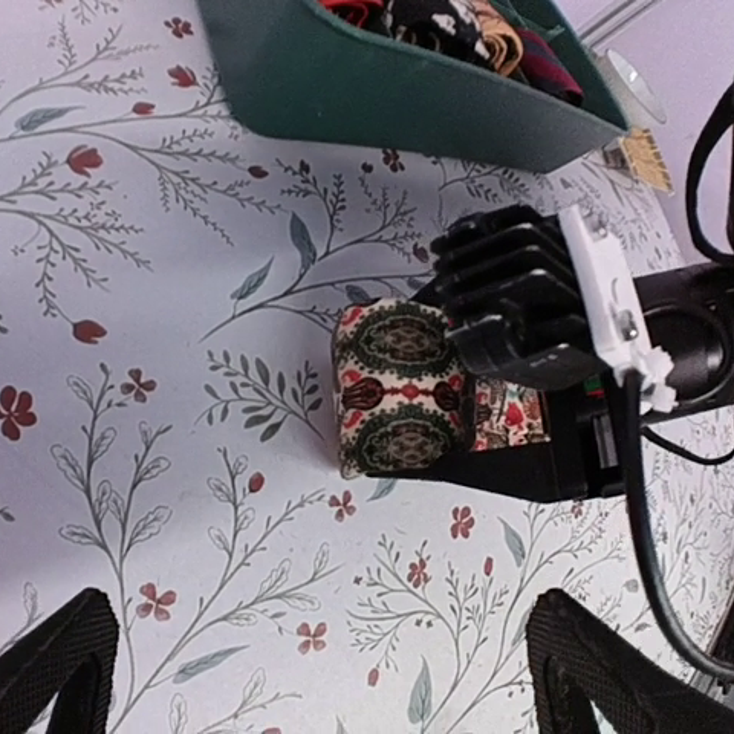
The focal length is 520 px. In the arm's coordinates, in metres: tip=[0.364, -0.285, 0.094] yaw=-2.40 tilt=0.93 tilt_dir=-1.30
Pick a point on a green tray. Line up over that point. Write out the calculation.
Green tray: pixel (303, 75)
Where the gripper would land: (190, 586)
Offset right in the picture ≈ 0.011 m
Offset up in the picture ≈ 0.194 m
Picture right, in the arm's axes = (cos(yaw), sin(yaw)) = (cos(-2.40), sin(-2.40)) = (-0.737, -0.675)
Picture up, in the arm's axes = (-sin(yaw), cos(yaw)) = (0.675, -0.737)
Move = offset right × picture right + offset up × picture up = 0.011 × (-0.737, -0.675) + 0.194 × (0.675, -0.737) = (0.123, -0.150) m
New position = tip + move = (0.364, -0.285) + (0.123, -0.150) = (0.487, -0.435) m
Distance to move = √(0.123² + (-0.150)²) = 0.194 m
Lined up before the move (within 0.02 m)? 0.194 ≥ 0.02, so no
